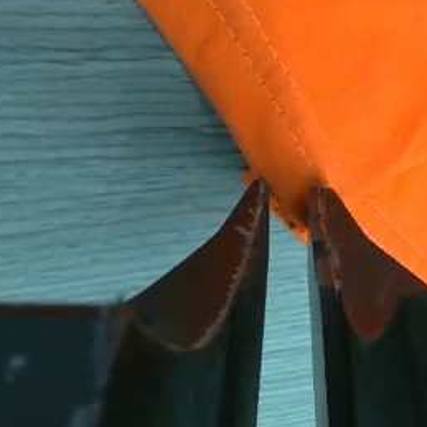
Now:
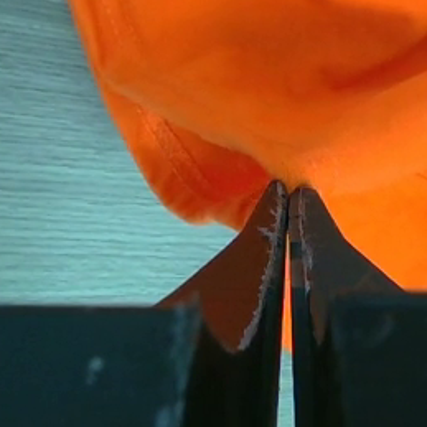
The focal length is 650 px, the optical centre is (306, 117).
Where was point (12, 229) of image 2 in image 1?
out of view
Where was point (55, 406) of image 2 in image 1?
on the gripper
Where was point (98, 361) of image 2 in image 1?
on the gripper
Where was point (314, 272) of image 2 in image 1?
on the gripper
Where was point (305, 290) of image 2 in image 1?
on the gripper
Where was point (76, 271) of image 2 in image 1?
out of view
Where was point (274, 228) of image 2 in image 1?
on the gripper
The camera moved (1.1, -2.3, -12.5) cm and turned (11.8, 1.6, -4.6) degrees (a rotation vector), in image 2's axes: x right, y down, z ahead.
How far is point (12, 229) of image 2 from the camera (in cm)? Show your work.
Same point in image 1: out of view, so can't triangulate
Depth ~ 23.8 cm
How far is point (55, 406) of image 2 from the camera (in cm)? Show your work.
Same point in image 1: it moves with the camera, so can't triangulate
Depth ~ 3.0 cm
